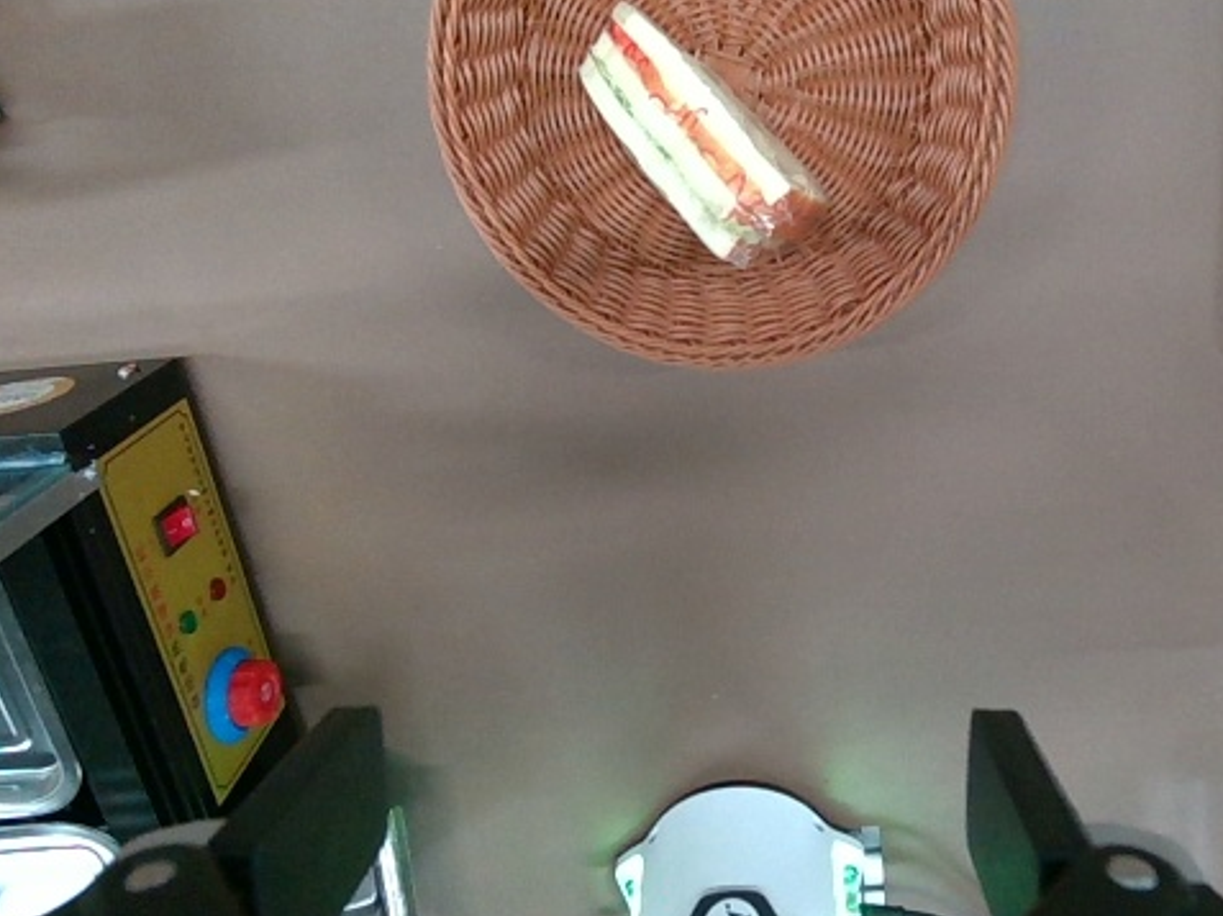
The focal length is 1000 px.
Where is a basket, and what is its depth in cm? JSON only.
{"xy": [549, 214], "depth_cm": 54.9}
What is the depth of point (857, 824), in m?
0.748
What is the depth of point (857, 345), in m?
0.604
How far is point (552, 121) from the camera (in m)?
0.541
